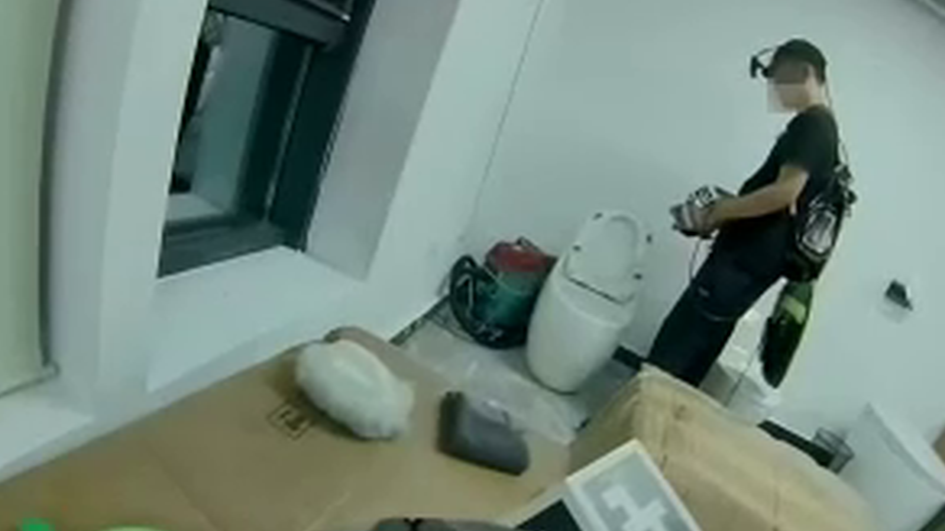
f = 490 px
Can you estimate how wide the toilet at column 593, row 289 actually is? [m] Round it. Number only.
0.4
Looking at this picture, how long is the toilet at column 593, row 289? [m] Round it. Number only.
0.9
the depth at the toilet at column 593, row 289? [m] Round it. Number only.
2.3
